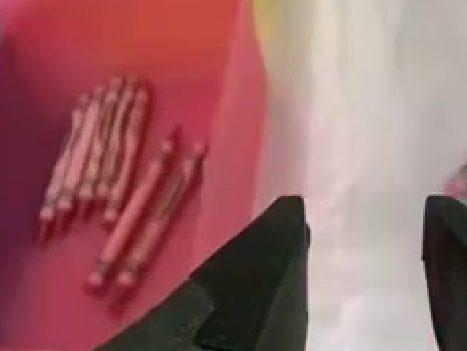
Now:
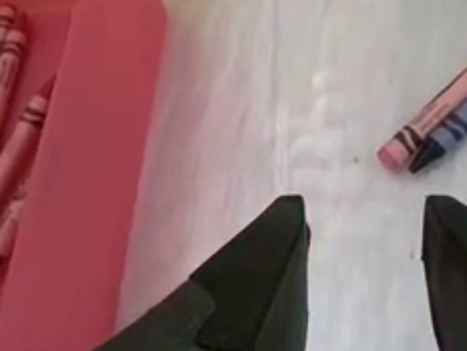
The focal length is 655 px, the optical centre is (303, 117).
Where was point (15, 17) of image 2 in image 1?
[140, 81]
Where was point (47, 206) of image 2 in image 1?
[209, 210]
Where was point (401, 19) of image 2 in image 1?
[456, 84]
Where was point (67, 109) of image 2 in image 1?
[220, 141]
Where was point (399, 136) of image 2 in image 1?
[461, 172]
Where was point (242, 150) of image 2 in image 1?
[333, 184]
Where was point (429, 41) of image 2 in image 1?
out of view
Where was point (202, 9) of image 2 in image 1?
[293, 77]
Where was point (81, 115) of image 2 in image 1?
[226, 148]
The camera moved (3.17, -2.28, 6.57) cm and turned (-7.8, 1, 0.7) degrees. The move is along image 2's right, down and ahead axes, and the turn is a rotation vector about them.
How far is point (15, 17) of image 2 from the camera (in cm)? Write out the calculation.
In image 1: (140, 81)
Lens distortion: small
Corrected for the turn = (140, 81) rotated by (7.8, -1, -0.7) degrees = (124, -8)
Disparity in x = 124 − 15 = 109 px
Pixels from centre = 124 − 303 = -179 px
Depth = (focal length × move right − pixels from centre × move ahead) / disparity = (655 × 3.17 − (-179) × 6.57) / 109 = (2076.35 − (-1176.03)) / 109 = 3252.38 / 109 = 29.8 cm
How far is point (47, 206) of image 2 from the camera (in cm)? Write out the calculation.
In image 1: (209, 210)
Lens distortion: small
Corrected for the turn = (209, 210) rotated by (7.8, -1, -0.7) degrees = (199, 122)
Disparity in x = 199 − 47 = 152 px
Pixels from centre = 199 − 303 = -104 px
Depth = (focal length × move right − pixels from centre × move ahead) / disparity = (655 × 3.17 − (-104) × 6.57) / 152 = (2076.35 − (-683.28)) / 152 = 2759.63 / 152 = 18.2 cm
